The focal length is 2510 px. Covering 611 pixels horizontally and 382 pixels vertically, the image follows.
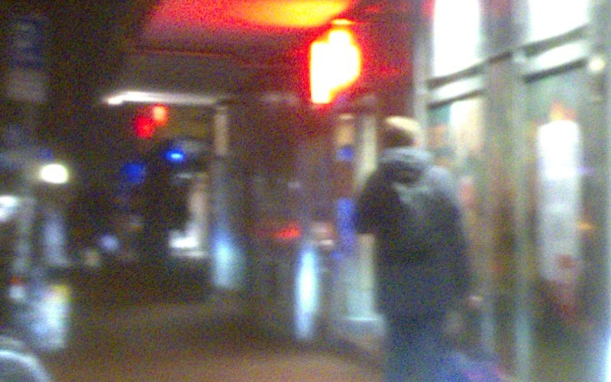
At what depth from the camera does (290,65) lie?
95.9ft

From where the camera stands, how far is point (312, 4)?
924 inches

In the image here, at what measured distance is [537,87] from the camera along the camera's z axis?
631 inches

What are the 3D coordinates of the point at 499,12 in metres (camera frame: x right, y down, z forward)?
(1.31, -1.20, 17.00)

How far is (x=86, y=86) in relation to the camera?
65.5 feet

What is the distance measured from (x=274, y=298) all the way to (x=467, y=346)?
23.6 meters

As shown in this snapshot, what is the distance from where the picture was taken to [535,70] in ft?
52.5

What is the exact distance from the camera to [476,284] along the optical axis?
14193mm

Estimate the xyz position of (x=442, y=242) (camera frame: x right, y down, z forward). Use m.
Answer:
(0.77, 0.29, 14.09)

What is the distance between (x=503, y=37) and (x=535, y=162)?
4.55 ft

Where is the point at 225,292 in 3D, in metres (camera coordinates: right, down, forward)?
(-1.38, 1.73, 43.44)

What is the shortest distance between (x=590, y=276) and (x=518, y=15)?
2.89 m

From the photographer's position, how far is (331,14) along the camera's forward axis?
2445 cm

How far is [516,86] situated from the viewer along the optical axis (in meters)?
16.6

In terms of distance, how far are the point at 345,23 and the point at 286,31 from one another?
5.11 ft

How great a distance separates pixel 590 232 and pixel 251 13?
1058 cm

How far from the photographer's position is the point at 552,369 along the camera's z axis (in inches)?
629
